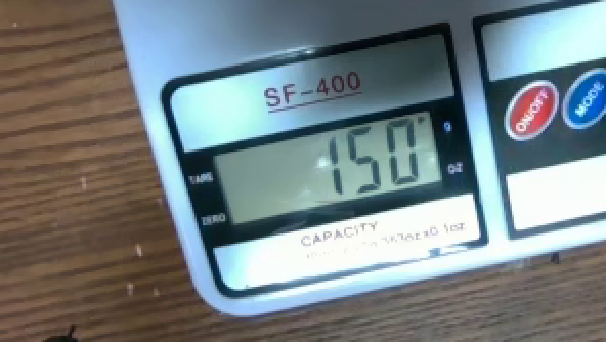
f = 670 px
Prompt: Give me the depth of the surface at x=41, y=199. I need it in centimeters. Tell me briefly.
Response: From where the picture was taken, the surface at x=41, y=199 is about 18.9 cm away.

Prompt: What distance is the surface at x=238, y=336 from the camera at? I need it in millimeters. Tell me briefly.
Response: The surface at x=238, y=336 sits 190 mm from the camera.

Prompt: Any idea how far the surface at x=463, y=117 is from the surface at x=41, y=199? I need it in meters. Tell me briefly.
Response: Going straight from the surface at x=463, y=117 to the surface at x=41, y=199 covers 0.113 m.

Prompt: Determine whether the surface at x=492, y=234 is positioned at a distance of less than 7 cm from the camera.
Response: No.

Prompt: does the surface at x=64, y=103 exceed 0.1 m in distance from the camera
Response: Yes.

